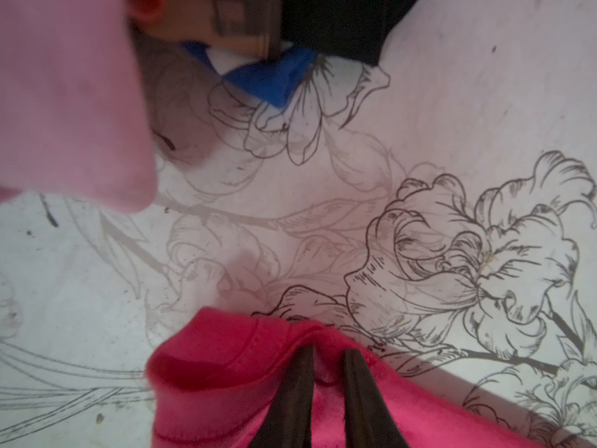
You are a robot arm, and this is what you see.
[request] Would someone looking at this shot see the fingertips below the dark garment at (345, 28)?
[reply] yes
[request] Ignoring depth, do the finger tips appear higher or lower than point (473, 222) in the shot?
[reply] lower
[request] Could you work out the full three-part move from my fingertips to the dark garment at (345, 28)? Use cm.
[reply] 0.4 cm right, then 10.0 cm up, then 2.0 cm forward
